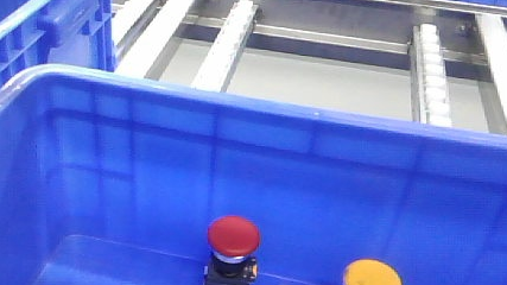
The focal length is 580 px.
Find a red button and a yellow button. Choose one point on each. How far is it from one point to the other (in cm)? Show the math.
Red button: at (233, 236), depth ≈ 42.5 cm
Yellow button: at (369, 282), depth ≈ 39.7 cm
Offset across the image ≈ 9.5 cm
Depth offset = 42.5 - 39.7 = 2.8 cm
Straight-line distance = √(offset across the image² + depth offset²) = √(9.5² + 2.8²) = 9.9 cm
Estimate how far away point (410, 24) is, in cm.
101.1
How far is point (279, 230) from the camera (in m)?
0.465
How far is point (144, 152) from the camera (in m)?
0.451
